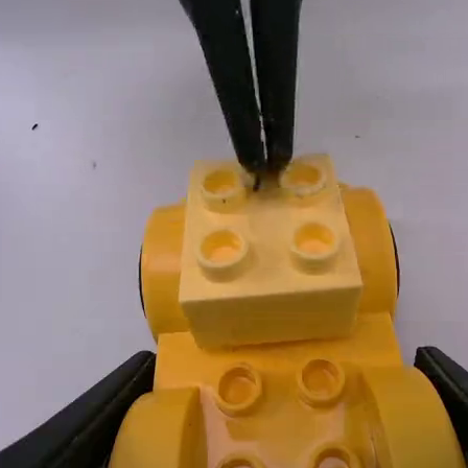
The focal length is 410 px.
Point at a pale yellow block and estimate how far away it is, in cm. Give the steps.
Location: (271, 275)
Edges: (182, 256), (353, 246)
Apparent span = sqrt((353 - 182)^2 + (256 - 246)^2) = 171 px
Actual span: about 3.2 cm
Depth = focal length * actual span / apparent span = 410 * 3.2 / 171 = 7.7 cm
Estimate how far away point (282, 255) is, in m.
0.08
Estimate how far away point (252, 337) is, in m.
0.08
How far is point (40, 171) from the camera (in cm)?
15.3
